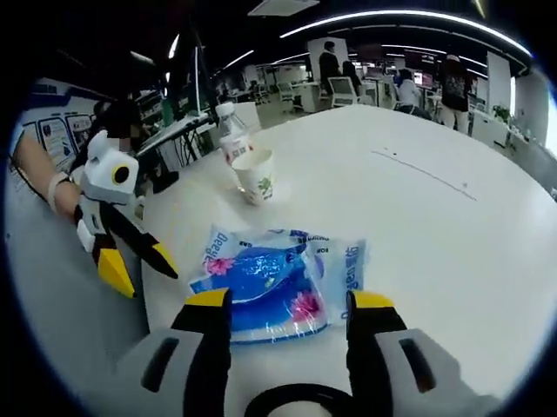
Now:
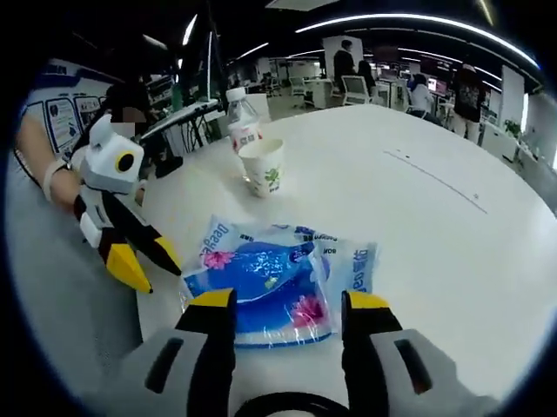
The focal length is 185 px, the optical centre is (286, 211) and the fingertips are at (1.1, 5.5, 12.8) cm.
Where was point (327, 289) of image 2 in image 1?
[322, 285]
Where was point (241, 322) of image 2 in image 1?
[244, 321]
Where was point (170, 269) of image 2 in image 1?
[167, 273]
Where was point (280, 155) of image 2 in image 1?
[271, 164]
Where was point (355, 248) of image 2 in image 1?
[346, 246]
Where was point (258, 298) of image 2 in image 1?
[259, 297]
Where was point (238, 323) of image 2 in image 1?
[234, 322]
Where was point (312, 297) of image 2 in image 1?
[308, 293]
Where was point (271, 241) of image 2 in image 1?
[268, 245]
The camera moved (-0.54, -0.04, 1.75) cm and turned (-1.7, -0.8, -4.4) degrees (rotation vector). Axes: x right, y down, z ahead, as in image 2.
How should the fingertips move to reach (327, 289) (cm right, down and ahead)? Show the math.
In image 1: (322, 285)
Lens distortion: small
Corrected for the turn = (322, 285) rotated by (1.7, 0.8, 4.4) degrees = (319, 281)
Parallax in x = 319 - 327 = -8 px, too small to triangulate
Estimated depth ≈ 16.7 cm
Right of the camera ≈ 4.0 cm
Down from the camera ≈ 7.6 cm
From the fingertips = (right, down, depth) - fingertips = (4.0, 7.6, 16.7) - (1.1, 5.5, 12.8) = (2.9, 2.1, 3.9) cm
Between the fingers? no
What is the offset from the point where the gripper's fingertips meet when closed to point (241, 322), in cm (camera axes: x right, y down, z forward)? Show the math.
In image 1: (244, 321)
Lens distortion: too large to triangulate
Estimated depth ≈ 13.6 cm
Right of the camera ≈ -3.9 cm
Down from the camera ≈ 9.7 cm
From the fingertips = (right, down, depth) - fingertips = (-3.9, 9.7, 13.6) - (1.1, 5.5, 12.8) = (-5.0, 4.2, 0.8) cm
Between the fingers? no
